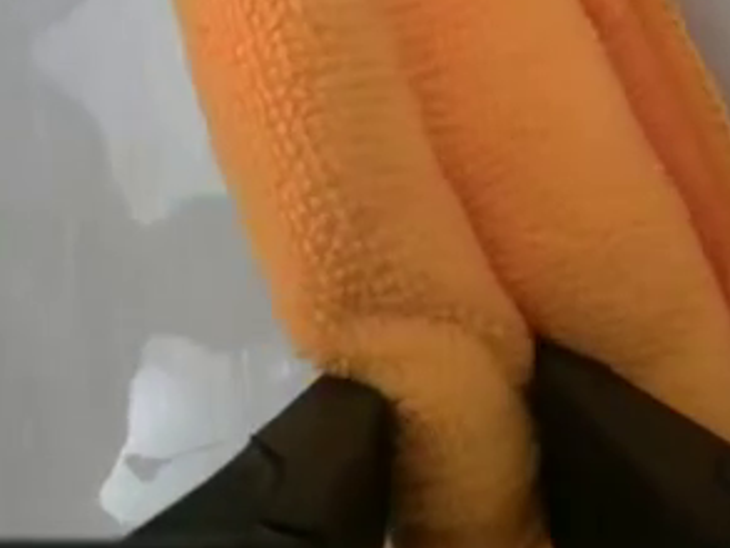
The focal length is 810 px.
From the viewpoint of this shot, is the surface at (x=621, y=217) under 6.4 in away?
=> yep
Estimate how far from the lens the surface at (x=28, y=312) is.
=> around 8 in
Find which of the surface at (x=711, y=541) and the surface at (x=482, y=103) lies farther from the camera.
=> the surface at (x=482, y=103)
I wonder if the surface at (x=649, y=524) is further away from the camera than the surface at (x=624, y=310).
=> nope
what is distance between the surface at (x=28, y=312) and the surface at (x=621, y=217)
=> around 6 in
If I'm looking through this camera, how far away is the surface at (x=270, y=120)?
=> around 4 in
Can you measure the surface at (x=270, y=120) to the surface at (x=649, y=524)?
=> around 2 in
